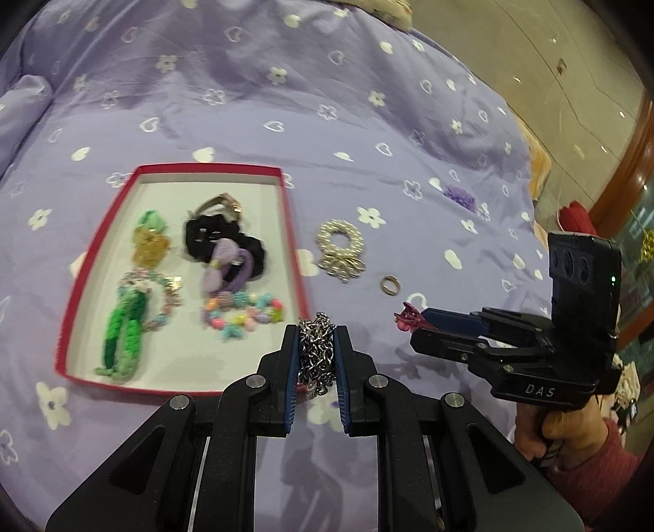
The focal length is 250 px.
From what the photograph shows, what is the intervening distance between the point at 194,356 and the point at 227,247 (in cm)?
9.5

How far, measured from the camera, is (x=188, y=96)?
1.169 ft

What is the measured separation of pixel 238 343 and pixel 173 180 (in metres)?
0.252

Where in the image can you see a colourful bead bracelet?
(241,315)

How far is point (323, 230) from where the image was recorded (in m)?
0.296

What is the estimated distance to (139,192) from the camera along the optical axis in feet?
0.887

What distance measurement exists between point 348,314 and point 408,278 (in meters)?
0.105

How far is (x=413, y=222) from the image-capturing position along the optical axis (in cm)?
37.6

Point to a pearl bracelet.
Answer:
(341, 249)

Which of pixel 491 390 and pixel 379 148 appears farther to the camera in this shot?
pixel 379 148

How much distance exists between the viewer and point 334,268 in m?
0.270

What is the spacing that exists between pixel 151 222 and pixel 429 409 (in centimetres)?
28.4

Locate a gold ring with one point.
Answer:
(390, 285)

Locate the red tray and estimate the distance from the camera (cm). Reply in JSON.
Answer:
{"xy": [272, 235], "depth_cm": 28.0}

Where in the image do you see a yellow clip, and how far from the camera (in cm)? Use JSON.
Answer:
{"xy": [149, 245], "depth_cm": 20.3}

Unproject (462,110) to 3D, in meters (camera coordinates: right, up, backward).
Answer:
(0.416, 0.451, -0.523)

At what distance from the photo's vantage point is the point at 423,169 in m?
0.523

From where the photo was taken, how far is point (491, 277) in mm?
356

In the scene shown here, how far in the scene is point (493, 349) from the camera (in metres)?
0.122

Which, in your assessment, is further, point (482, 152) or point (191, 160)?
point (482, 152)

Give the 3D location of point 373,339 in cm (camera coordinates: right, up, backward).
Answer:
(5.4, -6.5, -22.5)

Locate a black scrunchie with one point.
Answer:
(216, 237)

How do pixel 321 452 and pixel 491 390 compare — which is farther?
pixel 321 452
